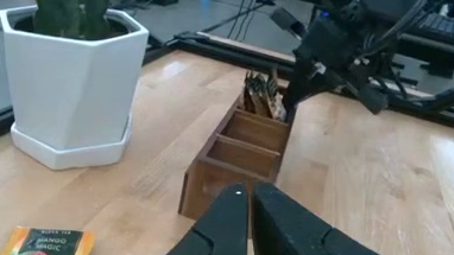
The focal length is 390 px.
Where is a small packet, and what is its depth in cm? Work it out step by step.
Position in the image: (44, 253)
Edge pixels: (1, 253), (89, 251)
Size in pixels = √((89 - 1)² + (253 - 251)²) = 88 px
Real size ≈ 6.6 cm
Depth = focal length × real size / size in pixels = 390 × 6.6 / 88 = 29.2 cm
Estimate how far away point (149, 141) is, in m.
0.469
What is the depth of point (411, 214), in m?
0.428
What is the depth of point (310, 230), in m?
0.074
